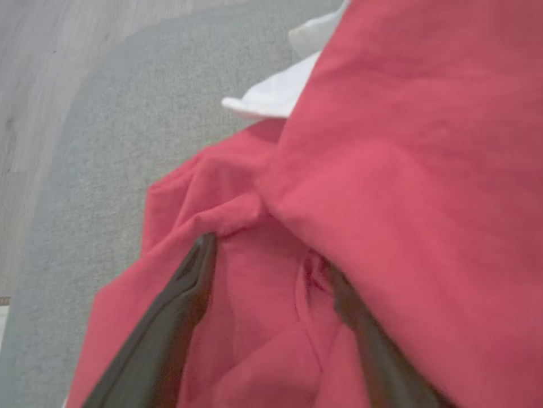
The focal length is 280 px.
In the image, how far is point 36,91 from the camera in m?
0.735

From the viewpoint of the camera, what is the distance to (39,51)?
2.632 feet

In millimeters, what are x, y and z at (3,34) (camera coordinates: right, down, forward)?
(-885, -563, 874)

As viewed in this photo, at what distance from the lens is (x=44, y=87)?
736mm

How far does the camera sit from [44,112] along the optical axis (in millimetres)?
699

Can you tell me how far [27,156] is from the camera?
65.0 cm

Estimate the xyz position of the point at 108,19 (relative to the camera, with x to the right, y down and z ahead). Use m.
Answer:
(-0.485, -0.549, 0.818)

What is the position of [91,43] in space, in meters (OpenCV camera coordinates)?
(-0.513, -0.459, 0.784)

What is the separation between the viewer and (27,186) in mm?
611

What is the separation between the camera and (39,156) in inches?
25.34

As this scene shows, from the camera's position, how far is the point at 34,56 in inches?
31.42

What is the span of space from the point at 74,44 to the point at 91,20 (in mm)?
104

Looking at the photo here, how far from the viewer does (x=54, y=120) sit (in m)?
0.682
